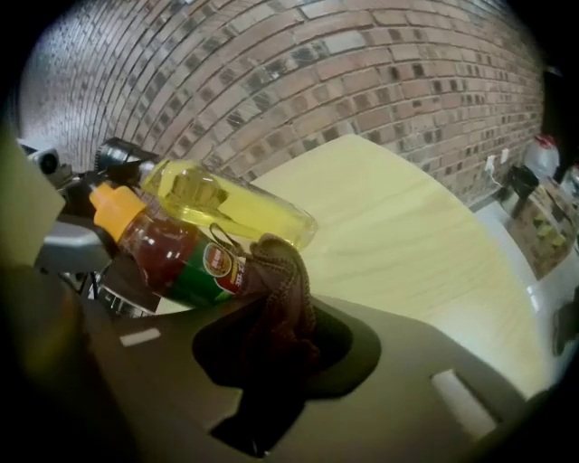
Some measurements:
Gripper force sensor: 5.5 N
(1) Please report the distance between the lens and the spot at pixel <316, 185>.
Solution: 0.242 metres.
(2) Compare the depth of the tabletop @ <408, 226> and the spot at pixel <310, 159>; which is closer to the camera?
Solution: The tabletop @ <408, 226>.
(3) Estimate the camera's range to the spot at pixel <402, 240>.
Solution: 0.106 metres.
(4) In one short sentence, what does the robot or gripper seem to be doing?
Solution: It seems to be handling a brown cloth beside some items on a table.
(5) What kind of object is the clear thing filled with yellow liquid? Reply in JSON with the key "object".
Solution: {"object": "bottle"}
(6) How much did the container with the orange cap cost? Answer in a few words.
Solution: Can't tell from the photo.
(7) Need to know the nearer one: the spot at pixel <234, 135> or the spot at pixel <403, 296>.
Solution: The spot at pixel <403, 296>.
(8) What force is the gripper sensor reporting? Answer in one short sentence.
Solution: The gripper sensor is reporting a force of 5.5 N.
